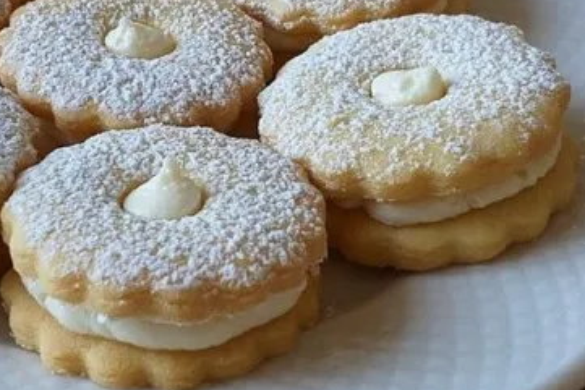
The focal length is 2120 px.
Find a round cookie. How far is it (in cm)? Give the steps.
Pixel: (161, 256)
Endpoints: (5, 279), (323, 243)
Span in pixels = √((323 − 5)² + (279 − 243)²) = 320 px
Physical span ≈ 6.0 cm
Distance from the camera = focal length × physical span ÷ span in pixels = 2120 × 6.0 ÷ 320 = 39.8 cm
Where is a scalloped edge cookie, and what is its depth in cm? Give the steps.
Pixel: (149, 361)
Endpoints: (17, 342), (289, 348)
Span in pixels = √((289 − 17)² + (348 − 342)²) = 272 px
Physical span ≈ 5.1 cm
Distance from the camera = focal length × physical span ÷ span in pixels = 2120 × 5.1 ÷ 272 = 39.8 cm
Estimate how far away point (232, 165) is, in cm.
41.9
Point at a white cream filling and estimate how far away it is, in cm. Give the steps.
Pixel: (162, 330)
Endpoints: (26, 288), (282, 314)
Span in pixels = √((282 − 26)² + (314 − 288)²) = 257 px
Physical span ≈ 4.8 cm
Distance from the camera = focal length × physical span ÷ span in pixels = 2120 × 4.8 ÷ 257 = 39.6 cm
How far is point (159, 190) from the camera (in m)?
0.408
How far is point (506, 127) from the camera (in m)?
0.420
